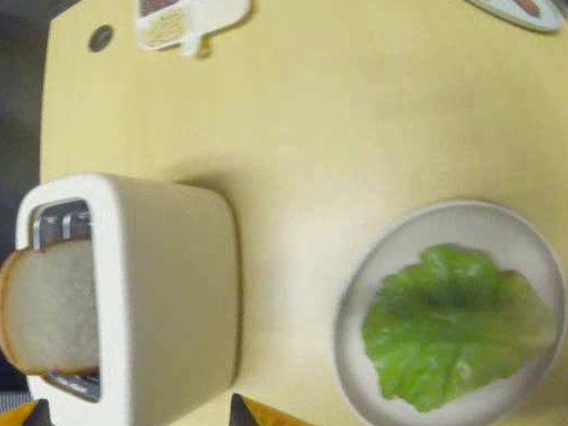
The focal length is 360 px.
lens-to-table at (369, 107) distance (inches) ... 12.5
the surface at (338, 239) z-depth (inches) ... 12.5
larger camera distance the surface at (113, 206) or the surface at (243, 155) ... surface at (243, 155)
closer to viewer the surface at (143, 416) vs the surface at (307, 242) ... surface at (143, 416)
depth of the surface at (244, 265) (inches) ... 13.5
